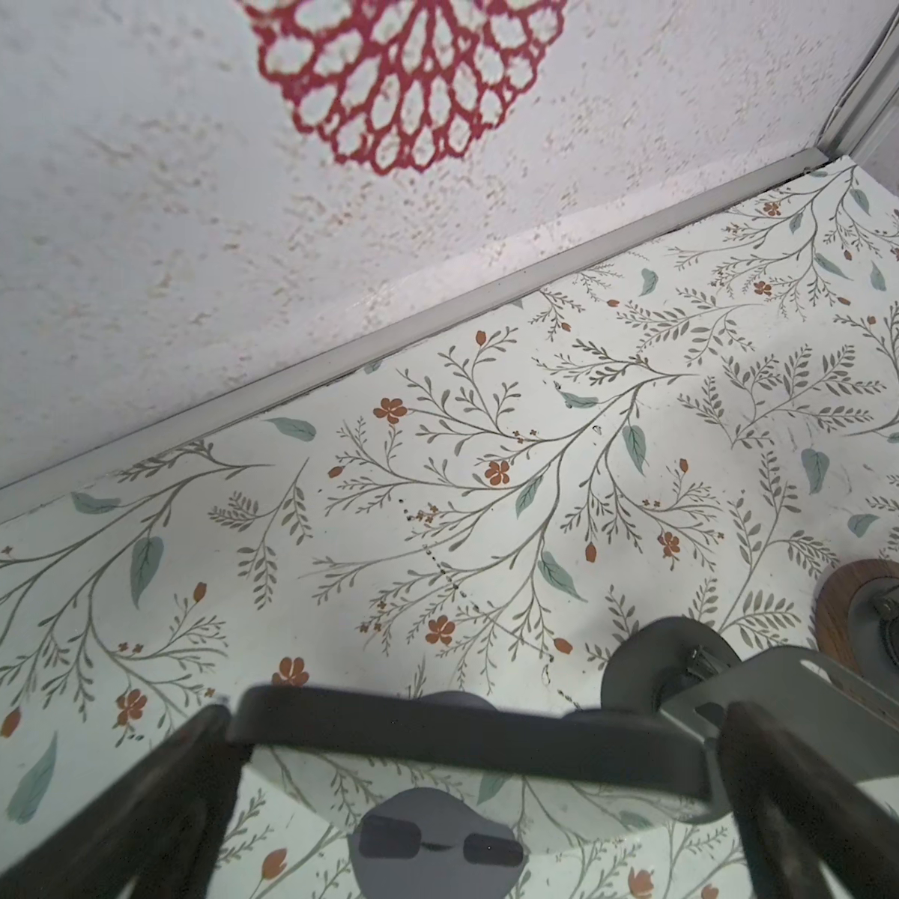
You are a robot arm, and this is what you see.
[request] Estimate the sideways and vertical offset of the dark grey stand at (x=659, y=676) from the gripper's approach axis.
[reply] 3.2 inches right; 4.7 inches down
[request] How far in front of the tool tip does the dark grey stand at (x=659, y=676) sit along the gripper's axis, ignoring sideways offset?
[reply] About 4.4 inches
